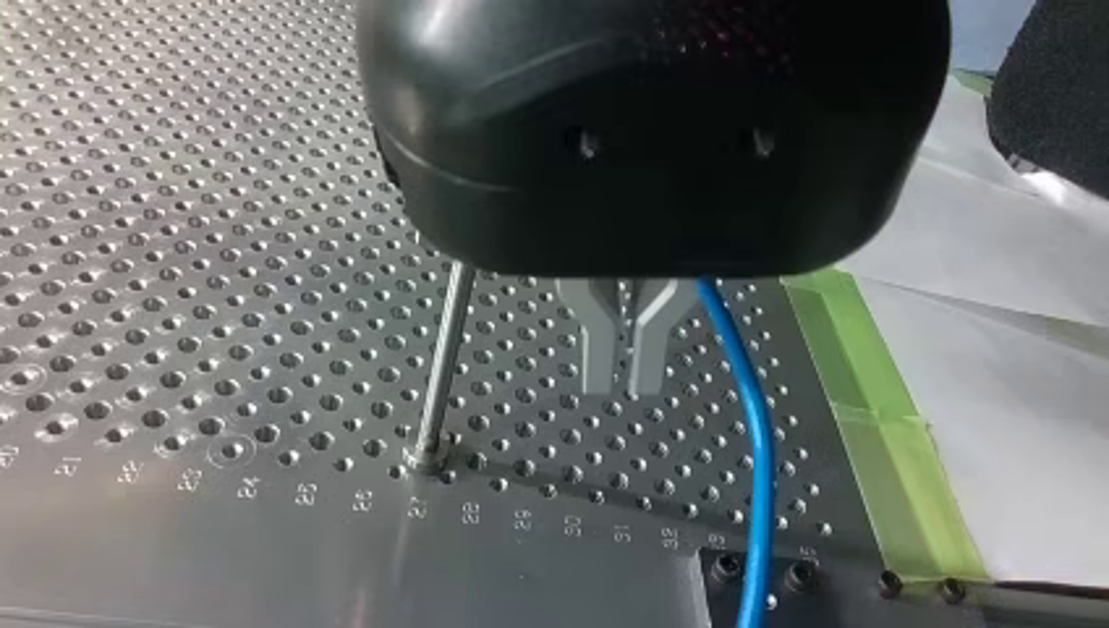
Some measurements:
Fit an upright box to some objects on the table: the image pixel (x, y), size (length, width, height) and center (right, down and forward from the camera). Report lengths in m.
metal rod: [427, 453], [0.014, 0.010, 0.095], [-0.039, 0.023, 0.282] m

